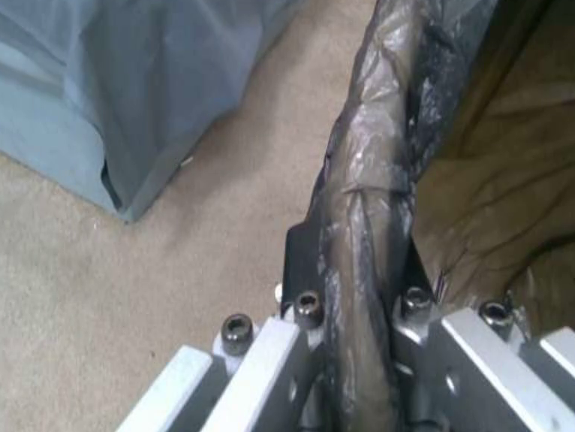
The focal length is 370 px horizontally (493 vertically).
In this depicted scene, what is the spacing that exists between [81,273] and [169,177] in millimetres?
151

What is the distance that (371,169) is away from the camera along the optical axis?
0.118 m

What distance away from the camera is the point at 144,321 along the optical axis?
44.6cm

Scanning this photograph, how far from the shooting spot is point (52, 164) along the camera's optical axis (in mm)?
502

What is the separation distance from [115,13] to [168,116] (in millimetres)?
96

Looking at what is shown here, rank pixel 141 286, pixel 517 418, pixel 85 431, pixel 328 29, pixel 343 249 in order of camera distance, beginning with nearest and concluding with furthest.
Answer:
pixel 517 418
pixel 343 249
pixel 85 431
pixel 141 286
pixel 328 29

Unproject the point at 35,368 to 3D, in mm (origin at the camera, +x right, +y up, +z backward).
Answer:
(-269, -122, -409)

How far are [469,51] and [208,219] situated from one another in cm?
43.1

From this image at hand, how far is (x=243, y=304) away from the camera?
467mm

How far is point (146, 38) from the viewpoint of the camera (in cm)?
32.3

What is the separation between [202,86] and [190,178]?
18.5cm

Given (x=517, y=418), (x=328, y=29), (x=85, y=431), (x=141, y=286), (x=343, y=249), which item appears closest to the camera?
(x=517, y=418)

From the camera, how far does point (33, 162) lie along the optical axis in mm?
522

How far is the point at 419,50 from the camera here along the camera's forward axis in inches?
5.23

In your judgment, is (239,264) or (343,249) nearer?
(343,249)

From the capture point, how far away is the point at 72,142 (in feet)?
1.471

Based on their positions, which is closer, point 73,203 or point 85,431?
point 85,431

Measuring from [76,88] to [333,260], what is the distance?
0.270 m

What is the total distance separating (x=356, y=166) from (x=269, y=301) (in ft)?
1.214

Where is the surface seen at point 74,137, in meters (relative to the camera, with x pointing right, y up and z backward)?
(-0.249, 0.069, -0.441)

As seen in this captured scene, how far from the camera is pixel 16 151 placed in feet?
1.715

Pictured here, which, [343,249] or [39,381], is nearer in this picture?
[343,249]

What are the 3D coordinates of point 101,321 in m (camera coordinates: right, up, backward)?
(-0.216, -0.092, -0.441)
